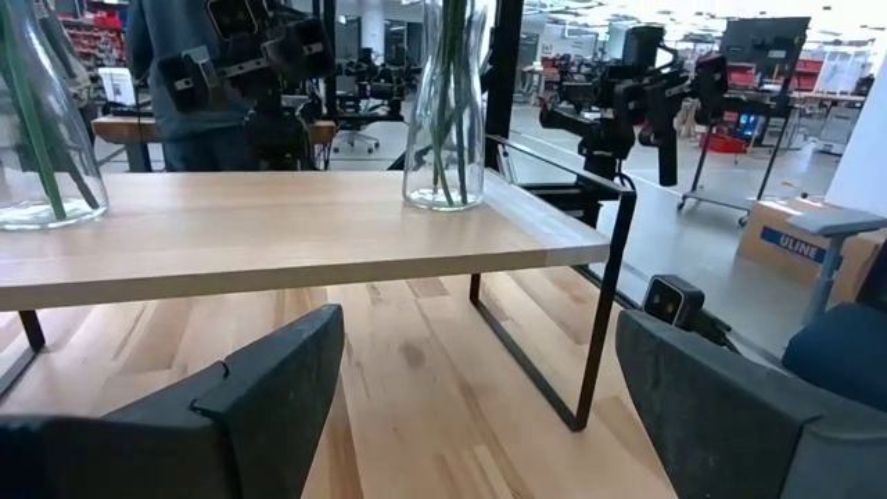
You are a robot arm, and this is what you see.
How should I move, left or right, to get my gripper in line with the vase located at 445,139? left
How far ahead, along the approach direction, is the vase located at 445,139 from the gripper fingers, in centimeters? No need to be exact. 21 centimeters
